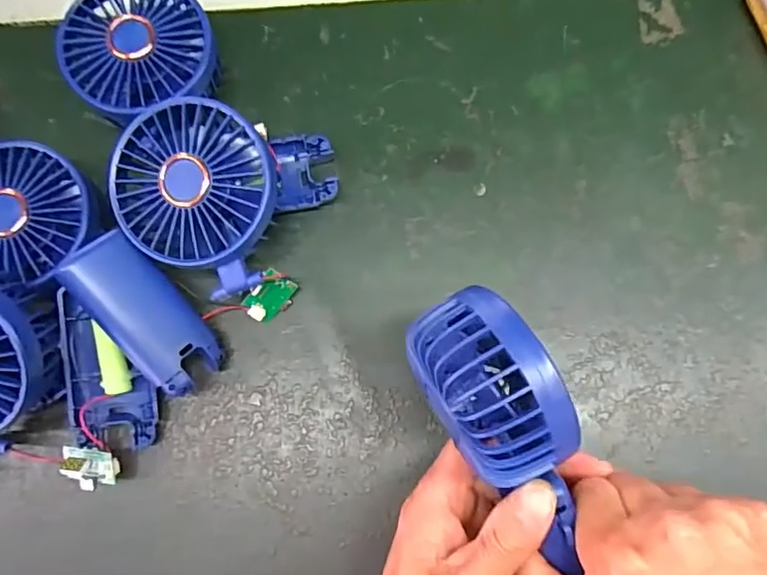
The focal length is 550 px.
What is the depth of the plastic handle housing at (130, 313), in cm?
30.2
